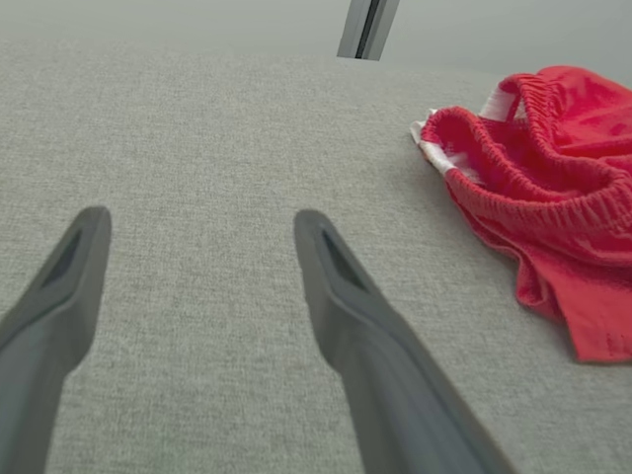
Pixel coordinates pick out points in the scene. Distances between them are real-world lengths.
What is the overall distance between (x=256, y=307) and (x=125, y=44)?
28.7cm

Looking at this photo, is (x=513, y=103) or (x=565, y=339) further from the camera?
(x=513, y=103)

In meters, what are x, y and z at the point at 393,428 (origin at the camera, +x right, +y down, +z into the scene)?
(0.009, 0.024, 0.067)

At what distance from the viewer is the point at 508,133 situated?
0.848 ft

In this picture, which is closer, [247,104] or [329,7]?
[247,104]

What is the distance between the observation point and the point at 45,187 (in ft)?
0.710

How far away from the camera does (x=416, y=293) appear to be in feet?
0.726

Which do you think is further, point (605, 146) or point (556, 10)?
point (556, 10)

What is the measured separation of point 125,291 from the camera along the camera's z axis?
0.610 ft

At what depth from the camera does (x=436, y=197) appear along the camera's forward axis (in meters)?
0.273

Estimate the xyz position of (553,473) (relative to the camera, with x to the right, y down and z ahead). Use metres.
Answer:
(0.077, 0.078, 0.182)

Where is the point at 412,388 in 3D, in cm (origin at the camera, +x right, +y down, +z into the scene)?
(1.2, 2.0, 7.1)

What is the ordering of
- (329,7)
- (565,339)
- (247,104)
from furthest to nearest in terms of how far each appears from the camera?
(329,7) > (247,104) > (565,339)

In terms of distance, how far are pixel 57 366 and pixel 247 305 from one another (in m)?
0.125

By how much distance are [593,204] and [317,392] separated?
129 mm

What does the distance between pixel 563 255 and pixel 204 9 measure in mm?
606

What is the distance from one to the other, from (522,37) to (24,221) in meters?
0.794

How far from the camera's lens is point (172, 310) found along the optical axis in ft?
0.610

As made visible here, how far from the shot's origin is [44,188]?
21.5cm

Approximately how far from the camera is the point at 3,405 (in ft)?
0.196

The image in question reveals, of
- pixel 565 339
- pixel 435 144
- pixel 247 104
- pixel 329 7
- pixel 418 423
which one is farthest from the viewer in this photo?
pixel 329 7

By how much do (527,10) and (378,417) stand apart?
83.1cm

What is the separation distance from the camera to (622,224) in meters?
0.210
